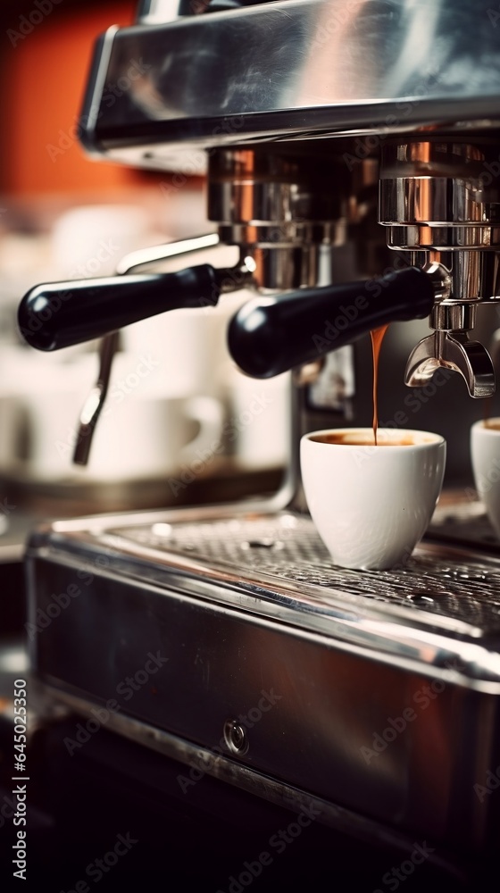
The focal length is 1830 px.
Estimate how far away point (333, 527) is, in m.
0.85
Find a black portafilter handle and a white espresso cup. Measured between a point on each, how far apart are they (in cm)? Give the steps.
Black portafilter handle: pixel (111, 303), depth ≈ 83.3 cm
White espresso cup: pixel (372, 492), depth ≈ 83.0 cm
Offset in the image plane ≈ 14.7 cm
Depth offset = 83.3 - 83.0 = 0.3 cm
Distance = sqrt(offset in the image plane^2 + depth offset^2) = sqrt(14.7^2 + 0.3^2) = 14.7 cm
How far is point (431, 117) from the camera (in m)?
0.74
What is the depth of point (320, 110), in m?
0.78
